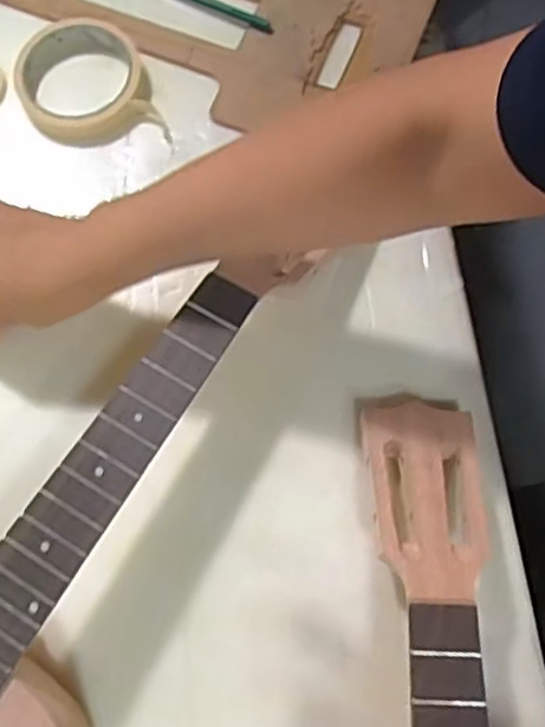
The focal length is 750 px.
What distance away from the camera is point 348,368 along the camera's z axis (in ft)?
1.603

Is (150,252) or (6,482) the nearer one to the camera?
(150,252)

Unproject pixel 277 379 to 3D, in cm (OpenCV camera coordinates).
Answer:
(0.3, 1.1, 47.8)

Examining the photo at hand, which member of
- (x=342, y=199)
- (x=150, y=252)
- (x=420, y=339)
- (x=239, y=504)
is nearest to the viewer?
(x=342, y=199)

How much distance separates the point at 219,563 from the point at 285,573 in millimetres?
40

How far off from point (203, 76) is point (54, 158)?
0.417 ft

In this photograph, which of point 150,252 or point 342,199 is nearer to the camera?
point 342,199

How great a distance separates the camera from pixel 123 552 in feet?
1.449

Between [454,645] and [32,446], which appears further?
[32,446]

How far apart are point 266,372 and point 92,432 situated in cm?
12.6

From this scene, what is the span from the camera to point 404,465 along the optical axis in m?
0.441

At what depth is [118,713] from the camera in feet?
1.360

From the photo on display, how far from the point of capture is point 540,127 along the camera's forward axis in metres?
0.278

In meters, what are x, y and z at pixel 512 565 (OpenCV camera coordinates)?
(0.142, 0.121, 0.445)

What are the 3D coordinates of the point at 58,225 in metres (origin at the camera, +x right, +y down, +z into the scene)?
(-0.128, -0.082, 0.445)

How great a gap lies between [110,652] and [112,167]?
1.101 ft

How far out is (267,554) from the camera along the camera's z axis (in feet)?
1.457

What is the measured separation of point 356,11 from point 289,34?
0.058 meters

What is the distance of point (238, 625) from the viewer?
0.432 meters

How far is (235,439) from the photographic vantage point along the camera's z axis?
18.29 inches

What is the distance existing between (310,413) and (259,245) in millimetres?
128

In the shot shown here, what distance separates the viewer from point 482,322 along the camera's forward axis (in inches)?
40.52

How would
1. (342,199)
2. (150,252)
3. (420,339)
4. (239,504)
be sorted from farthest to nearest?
1. (420,339)
2. (239,504)
3. (150,252)
4. (342,199)
